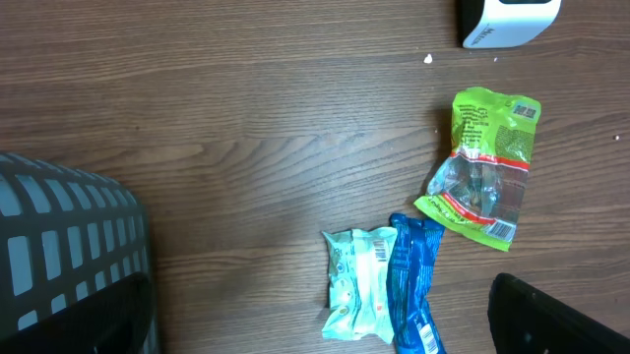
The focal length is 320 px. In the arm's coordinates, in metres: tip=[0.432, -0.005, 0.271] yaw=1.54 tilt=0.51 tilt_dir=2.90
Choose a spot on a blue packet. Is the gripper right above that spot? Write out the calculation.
Blue packet: at (414, 254)
Going straight down, the gripper lands at: (287, 215)
Gap right in the image ≈ 0.141 m
Gap up in the image ≈ -0.041 m
Image right, in the arm's axes = (cos(yaw), sin(yaw)) = (cos(1.54), sin(1.54)) = (0.031, 1.000)
Image up, in the arm's axes = (-sin(yaw), cos(yaw)) = (-1.000, 0.031)
Move = gap right * image right + gap up * image up = 0.141 * (0.031, 1.000) + (-0.041) * (-1.000, 0.031) = (0.045, 0.140) m
Goal = tip + move = (0.432, -0.005) + (0.045, 0.140) = (0.477, 0.135) m
Length of the move = sqrt(0.045^2 + 0.140^2) = 0.147 m
Lined up (within 0.02 m)? 0.147 >= 0.02, so no
